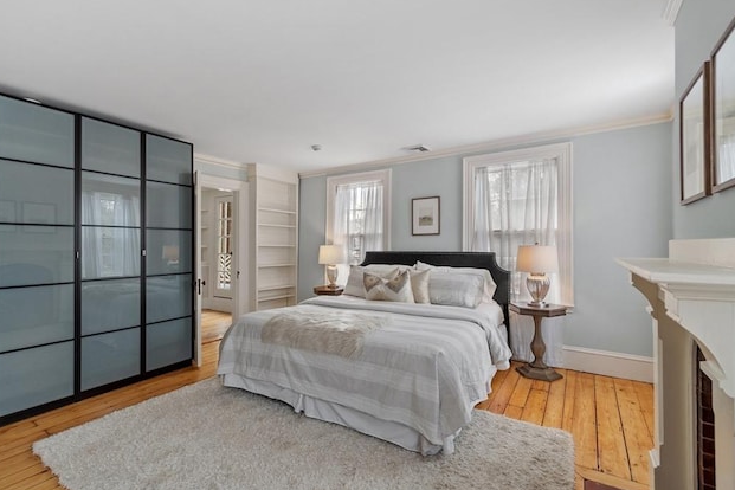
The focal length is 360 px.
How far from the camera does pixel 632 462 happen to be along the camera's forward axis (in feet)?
6.88

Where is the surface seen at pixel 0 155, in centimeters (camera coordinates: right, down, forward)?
(-264, -64, 254)

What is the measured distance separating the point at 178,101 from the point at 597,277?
4.11 m

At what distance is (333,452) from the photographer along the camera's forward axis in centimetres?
214

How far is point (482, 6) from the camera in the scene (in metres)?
1.75

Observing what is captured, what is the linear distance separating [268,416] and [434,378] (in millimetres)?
1316

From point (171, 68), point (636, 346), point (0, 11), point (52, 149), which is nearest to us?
point (0, 11)

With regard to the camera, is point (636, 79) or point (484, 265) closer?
point (636, 79)

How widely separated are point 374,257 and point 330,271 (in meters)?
0.71

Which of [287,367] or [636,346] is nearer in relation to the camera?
[287,367]

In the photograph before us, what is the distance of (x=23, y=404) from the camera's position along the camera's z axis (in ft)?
8.71

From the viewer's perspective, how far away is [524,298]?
3842 mm

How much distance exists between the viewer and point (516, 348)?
3.84 metres

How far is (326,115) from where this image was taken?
317cm

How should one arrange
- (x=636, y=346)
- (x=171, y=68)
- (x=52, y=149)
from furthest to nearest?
(x=636, y=346) > (x=52, y=149) > (x=171, y=68)

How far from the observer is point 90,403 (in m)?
2.92

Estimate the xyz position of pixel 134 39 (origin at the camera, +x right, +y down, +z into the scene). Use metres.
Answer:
(-1.31, -1.16, 1.99)

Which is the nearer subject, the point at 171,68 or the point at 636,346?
the point at 171,68

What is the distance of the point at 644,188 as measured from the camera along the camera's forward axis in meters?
3.29

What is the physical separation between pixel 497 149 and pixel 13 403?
4857 millimetres

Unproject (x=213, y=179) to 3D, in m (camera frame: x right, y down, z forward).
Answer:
(-1.97, -0.84, 4.54)

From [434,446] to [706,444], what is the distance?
1.22 metres

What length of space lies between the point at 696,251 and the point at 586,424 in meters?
1.79
